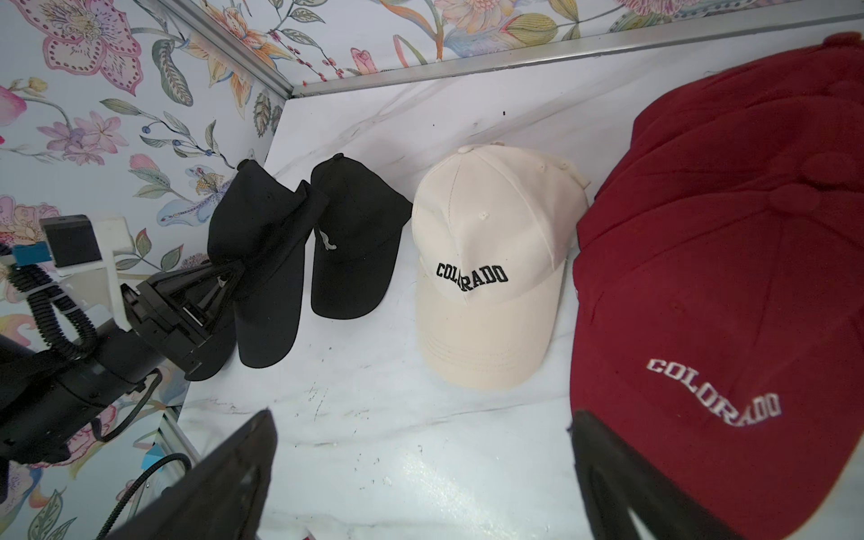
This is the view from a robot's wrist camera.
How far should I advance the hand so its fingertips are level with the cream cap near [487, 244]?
189 millimetres
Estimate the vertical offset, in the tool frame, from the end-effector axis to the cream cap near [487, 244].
Down: 23 millimetres
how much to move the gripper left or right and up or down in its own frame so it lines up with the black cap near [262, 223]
Left: 166 millimetres, down: 20 millimetres
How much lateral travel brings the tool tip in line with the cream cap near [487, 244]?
Right: 57 millimetres
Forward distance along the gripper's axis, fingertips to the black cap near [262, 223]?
227 millimetres
